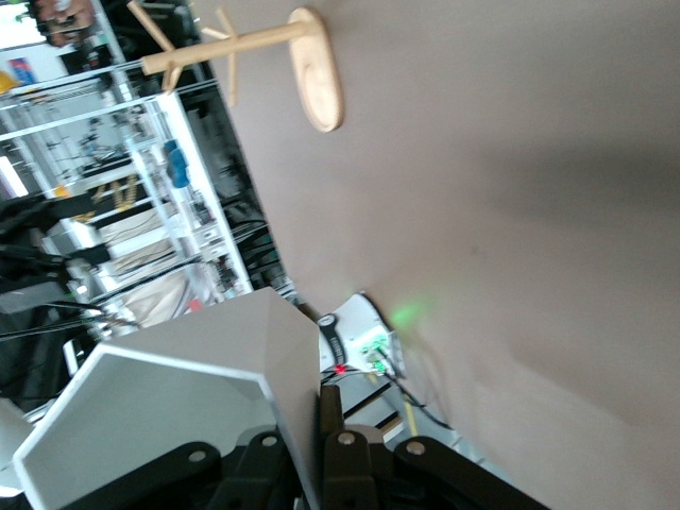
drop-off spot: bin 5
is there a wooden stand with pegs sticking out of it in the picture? yes, near the top
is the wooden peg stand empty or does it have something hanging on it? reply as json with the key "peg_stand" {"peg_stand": "empty"}
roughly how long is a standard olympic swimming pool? an olympic swimming pool is 50 meters long.
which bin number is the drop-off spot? the drop-off spot is bin 5.
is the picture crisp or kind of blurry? kind of blurry and grainy
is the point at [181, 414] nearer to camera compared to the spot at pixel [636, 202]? yep
